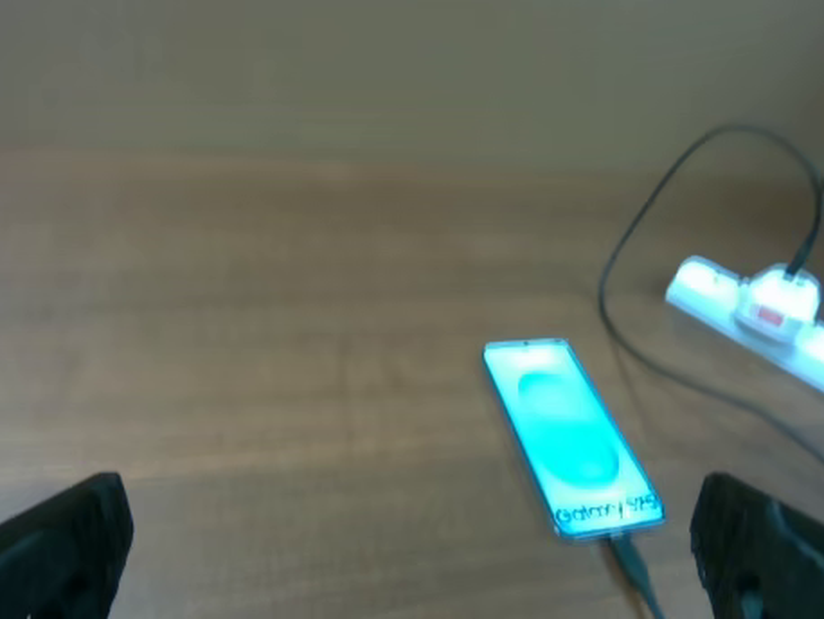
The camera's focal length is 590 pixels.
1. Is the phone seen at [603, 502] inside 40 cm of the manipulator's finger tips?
Yes.
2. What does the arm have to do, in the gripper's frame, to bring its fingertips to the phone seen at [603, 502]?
10.6 cm right; 18.0 cm down; 17.7 cm forward.
